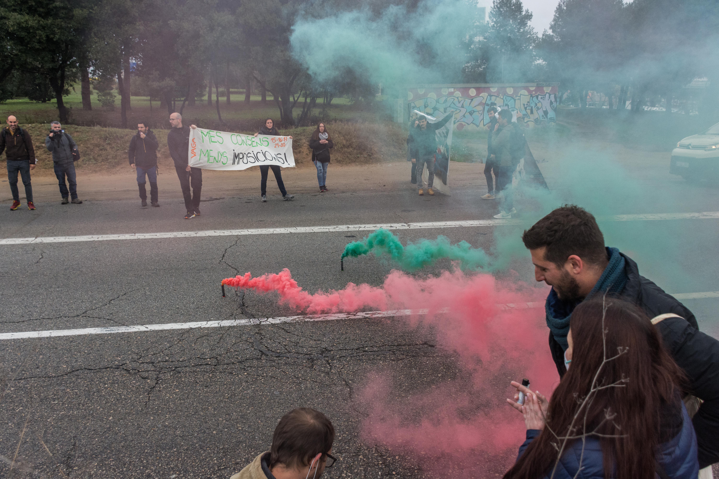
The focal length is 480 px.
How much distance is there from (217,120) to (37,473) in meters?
29.5

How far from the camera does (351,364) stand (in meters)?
3.75

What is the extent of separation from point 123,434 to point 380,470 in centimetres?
164

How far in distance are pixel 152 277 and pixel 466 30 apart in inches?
307

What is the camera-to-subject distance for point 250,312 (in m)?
4.74

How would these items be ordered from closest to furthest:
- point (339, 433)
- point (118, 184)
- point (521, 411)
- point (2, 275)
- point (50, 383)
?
point (521, 411), point (339, 433), point (50, 383), point (2, 275), point (118, 184)

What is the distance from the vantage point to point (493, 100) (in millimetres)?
16516

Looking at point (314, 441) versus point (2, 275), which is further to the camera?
point (2, 275)

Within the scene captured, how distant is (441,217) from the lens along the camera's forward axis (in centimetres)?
857

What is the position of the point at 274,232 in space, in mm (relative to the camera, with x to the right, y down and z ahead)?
(-1364, -113, 7668)

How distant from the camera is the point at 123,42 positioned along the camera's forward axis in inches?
933

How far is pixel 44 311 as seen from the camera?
15.9 ft

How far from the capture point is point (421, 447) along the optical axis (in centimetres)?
284

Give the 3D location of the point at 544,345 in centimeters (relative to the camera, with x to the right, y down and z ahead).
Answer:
(152, 88, 394)

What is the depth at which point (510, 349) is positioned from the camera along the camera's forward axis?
389 centimetres

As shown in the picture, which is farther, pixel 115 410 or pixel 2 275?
pixel 2 275

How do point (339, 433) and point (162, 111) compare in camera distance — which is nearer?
point (339, 433)

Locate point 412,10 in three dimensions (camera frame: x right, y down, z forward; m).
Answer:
(1.19, -5.15, 10.75)

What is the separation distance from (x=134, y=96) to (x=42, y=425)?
68.4 m

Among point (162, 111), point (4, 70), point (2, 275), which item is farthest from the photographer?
point (162, 111)

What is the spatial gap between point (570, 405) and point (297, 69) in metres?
18.4

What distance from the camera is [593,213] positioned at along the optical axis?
7449 millimetres

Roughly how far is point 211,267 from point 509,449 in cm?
432
